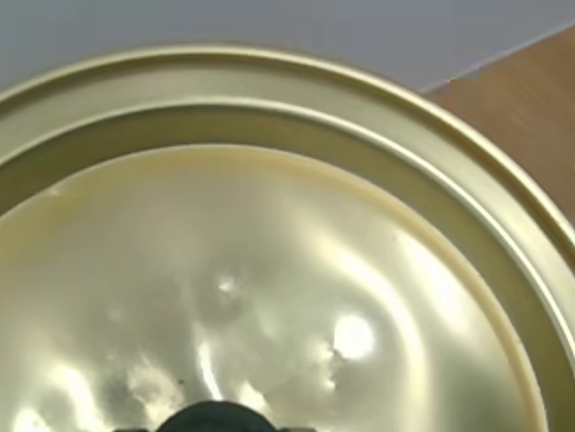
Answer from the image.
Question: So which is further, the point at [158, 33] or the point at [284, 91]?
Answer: the point at [158, 33]

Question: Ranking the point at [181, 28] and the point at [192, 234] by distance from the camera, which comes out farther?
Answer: the point at [181, 28]

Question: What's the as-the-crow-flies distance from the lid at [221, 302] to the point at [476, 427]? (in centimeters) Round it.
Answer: 6 centimeters

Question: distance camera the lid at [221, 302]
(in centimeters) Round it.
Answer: 15 centimeters

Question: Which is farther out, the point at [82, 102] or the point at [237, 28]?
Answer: the point at [237, 28]

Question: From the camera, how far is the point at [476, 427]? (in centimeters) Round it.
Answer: 15 centimeters

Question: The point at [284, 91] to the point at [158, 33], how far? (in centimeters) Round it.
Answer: 17 centimeters

